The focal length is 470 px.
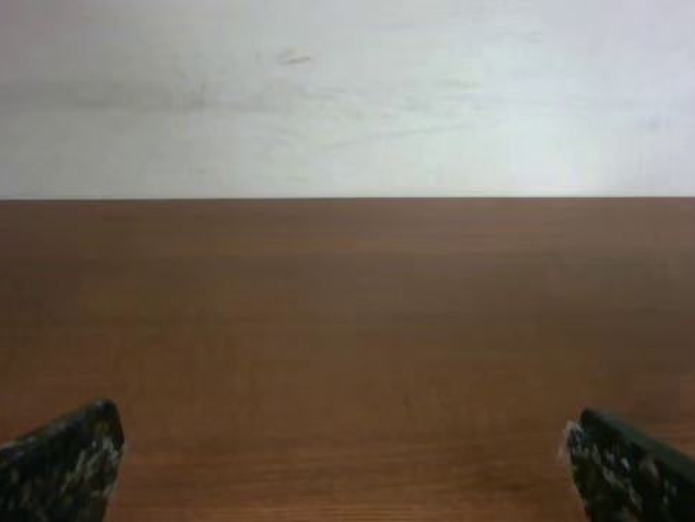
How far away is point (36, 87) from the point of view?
0.558 metres

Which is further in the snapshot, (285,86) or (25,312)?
(285,86)

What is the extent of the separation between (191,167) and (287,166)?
12.3 cm

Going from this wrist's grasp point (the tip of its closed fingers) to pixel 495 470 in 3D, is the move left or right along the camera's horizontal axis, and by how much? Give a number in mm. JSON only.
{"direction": "right", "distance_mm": 88}

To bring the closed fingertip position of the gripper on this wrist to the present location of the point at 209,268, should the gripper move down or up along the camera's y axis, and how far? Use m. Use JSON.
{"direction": "up", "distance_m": 0.026}

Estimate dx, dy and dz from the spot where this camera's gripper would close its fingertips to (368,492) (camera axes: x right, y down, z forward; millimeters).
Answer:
(11, 98, 172)

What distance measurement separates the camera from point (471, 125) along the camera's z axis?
584 mm

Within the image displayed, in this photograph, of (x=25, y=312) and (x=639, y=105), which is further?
(x=639, y=105)

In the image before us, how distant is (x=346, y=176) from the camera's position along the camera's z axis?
61.7 cm

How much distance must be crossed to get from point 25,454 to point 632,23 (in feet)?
2.175

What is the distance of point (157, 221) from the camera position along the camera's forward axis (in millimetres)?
569

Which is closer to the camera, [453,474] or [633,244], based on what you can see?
[453,474]

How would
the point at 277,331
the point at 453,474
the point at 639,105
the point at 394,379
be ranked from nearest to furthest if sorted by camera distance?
the point at 453,474, the point at 394,379, the point at 277,331, the point at 639,105

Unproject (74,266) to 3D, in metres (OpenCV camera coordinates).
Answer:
(-0.276, 0.005, 0.480)

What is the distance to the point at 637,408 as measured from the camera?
1.042ft

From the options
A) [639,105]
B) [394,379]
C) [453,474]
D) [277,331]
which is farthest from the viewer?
[639,105]

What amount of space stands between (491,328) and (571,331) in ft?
0.218

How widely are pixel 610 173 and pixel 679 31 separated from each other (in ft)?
0.576

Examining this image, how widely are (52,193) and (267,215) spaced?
0.295m

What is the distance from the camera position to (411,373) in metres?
0.348

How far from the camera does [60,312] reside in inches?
16.24

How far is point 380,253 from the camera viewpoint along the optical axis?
1.650ft

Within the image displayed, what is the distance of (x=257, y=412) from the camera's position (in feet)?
1.041

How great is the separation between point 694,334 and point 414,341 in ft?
0.776

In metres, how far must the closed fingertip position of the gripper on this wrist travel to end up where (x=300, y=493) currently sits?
0.199

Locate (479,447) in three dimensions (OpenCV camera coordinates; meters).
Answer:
(0.083, 0.117, 0.292)

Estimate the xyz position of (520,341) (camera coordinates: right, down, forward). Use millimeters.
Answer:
(141, 65, 378)
